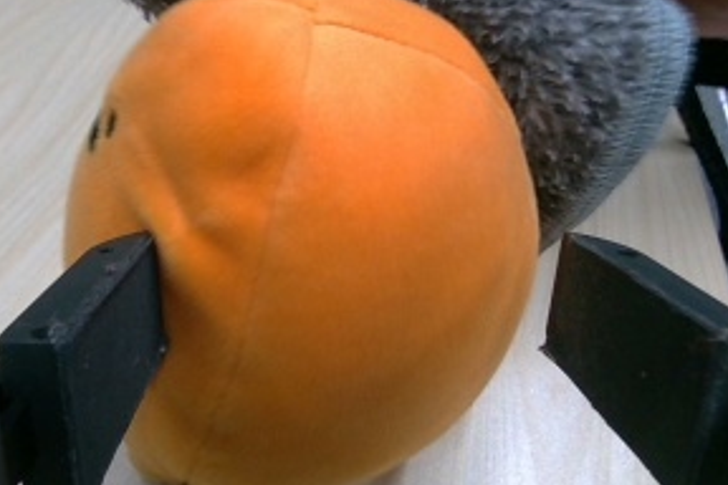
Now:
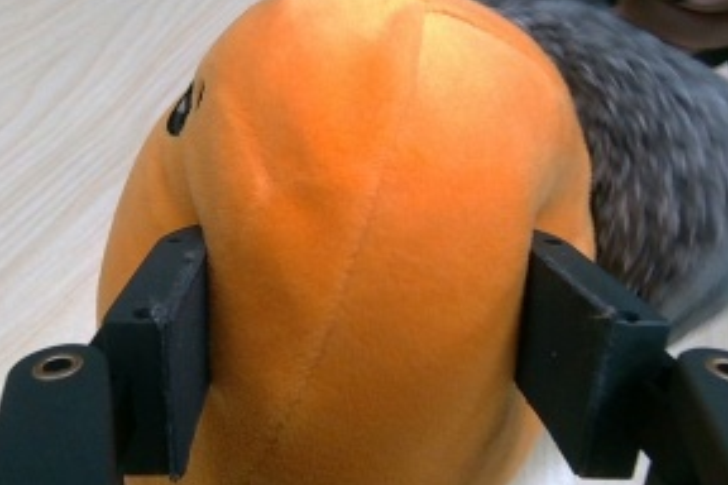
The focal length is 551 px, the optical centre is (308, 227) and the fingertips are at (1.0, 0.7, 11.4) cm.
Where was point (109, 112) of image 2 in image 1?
[51, 144]
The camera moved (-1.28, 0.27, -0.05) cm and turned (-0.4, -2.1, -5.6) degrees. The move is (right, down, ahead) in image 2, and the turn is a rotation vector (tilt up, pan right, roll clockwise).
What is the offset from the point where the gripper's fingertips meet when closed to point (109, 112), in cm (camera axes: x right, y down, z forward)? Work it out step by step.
In image 1: (51, 144)
Lens distortion: small
Corrected for the turn = (51, 144) rotated by (0.4, 2.1, 5.6) degrees = (84, 118)
Disparity in x = 84 - 109 = -25 px
Pixels from centre = 84 - 308 = -224 px
Depth = (focal length · move right - pixels from centre · move ahead) / disparity = (551 · (-1.28) - (-224) · (-0.05)) / (-25) = (-705.28 - 11.2) / (-25) = -716.48 / (-25) = 28.7 cm
Right of the camera = (x - centre x) · depth / focal length = (109 - 308) · 28.7 / 551 = -10.4 cm
Down from the camera = (y - centre y) · depth / focal length = (112 - 227) · 28.7 / 551 = -6.0 cm
Offset = (right, down, depth) - fingertips = (-10.4, -6.0, 28.7) - (1.0, 0.7, 11.4) = (-11.4, -6.7, 17.3) cm
Between the fingers? no
